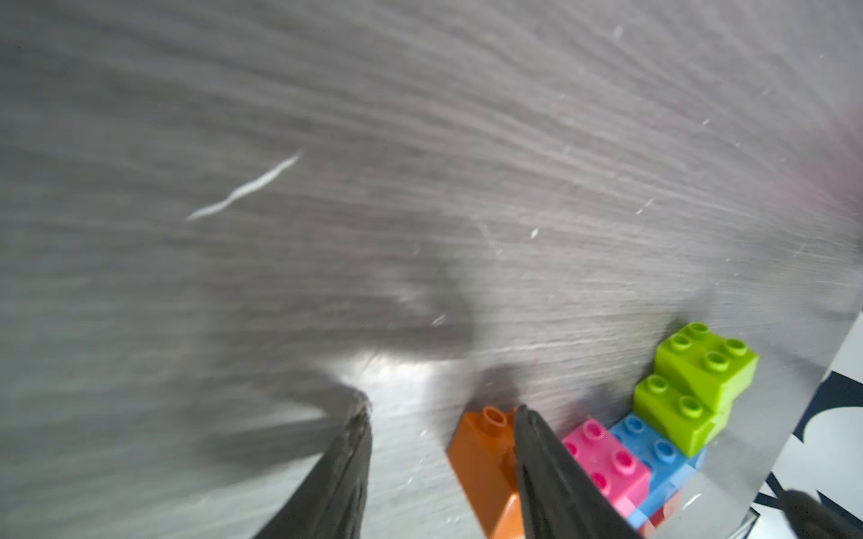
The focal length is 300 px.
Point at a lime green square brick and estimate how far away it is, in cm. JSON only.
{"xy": [705, 364], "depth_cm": 14.7}
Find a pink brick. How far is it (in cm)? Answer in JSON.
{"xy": [618, 474], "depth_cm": 13.0}
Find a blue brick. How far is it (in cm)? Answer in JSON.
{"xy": [672, 468], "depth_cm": 14.7}
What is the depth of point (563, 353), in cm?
12.9
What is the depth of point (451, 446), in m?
0.116
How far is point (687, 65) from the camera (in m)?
0.108
